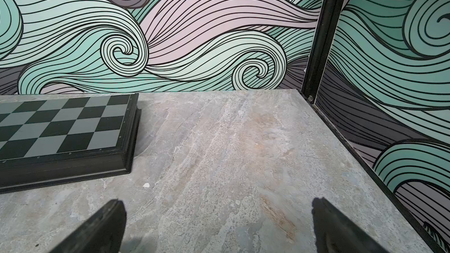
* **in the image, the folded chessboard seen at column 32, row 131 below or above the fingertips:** above
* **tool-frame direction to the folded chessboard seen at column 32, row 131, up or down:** down
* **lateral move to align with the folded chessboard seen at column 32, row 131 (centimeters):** left: 27.0
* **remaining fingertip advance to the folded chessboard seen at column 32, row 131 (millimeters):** 168
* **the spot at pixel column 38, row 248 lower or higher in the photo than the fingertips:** lower
